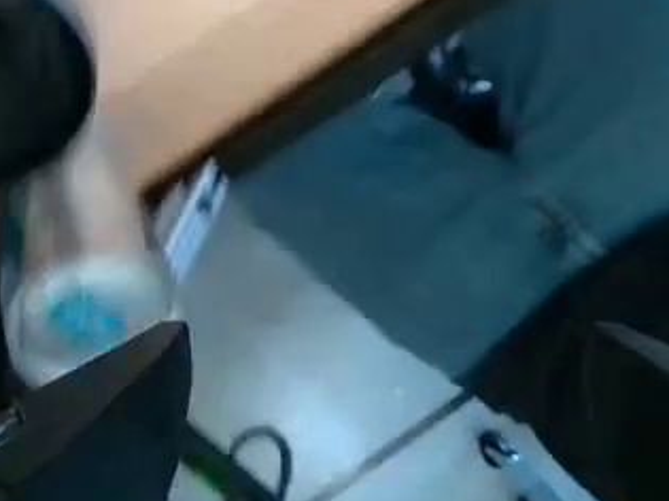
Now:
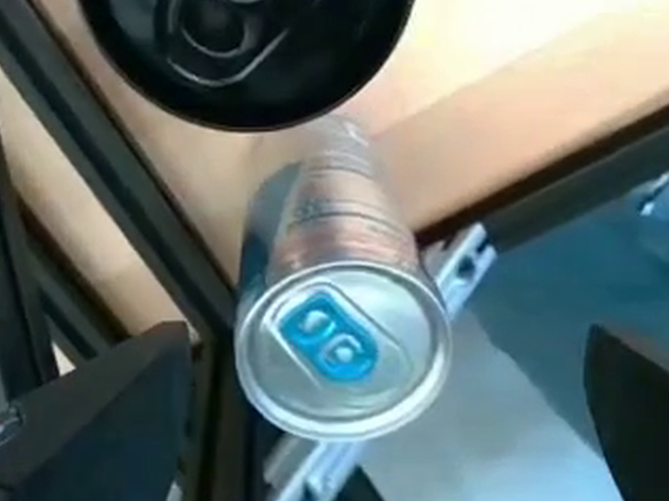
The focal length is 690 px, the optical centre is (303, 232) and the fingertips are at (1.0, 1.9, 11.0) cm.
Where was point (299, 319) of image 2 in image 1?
[53, 307]
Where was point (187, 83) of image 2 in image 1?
out of view
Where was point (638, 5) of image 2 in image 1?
out of view
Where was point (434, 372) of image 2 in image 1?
[175, 312]
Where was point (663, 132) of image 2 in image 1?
[367, 59]
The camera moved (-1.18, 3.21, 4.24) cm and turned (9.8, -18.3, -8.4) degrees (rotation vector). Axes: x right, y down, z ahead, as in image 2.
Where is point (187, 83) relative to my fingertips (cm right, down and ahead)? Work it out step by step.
Match in image 1: out of view, so can't triangulate
Depth by eye ≈ 11.4 cm
Right of the camera = (x − centre x) × depth / focal length = (187 − 303) × 11.4 / 690 = -1.9 cm
Down from the camera = (y − centre y) × depth / focal length = (83 − 232) × 11.4 / 690 = -2.5 cm
Offset = (right, down, depth) − fingertips = (-1.9, -2.5, 11.4) − (1.0, 1.9, 11.0) = (-2.9, -4.4, 0.4) cm
Between the fingers? no
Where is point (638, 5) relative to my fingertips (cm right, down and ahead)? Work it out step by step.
Match in image 1: out of view, so can't triangulate
Depth by eye ≈ 27.2 cm
Right of the camera = (x − centre x) × depth / focal length = (638 − 303) × 27.2 / 690 = 13.2 cm
Down from the camera = (y − centre y) × depth / focal length = (5 − 232) × 27.2 / 690 = -8.9 cm
Offset = (right, down, depth) − fingertips = (13.2, -8.9, 27.2) − (1.0, 1.9, 11.0) = (12.2, -10.8, 16.2) cm
Between the fingers? no
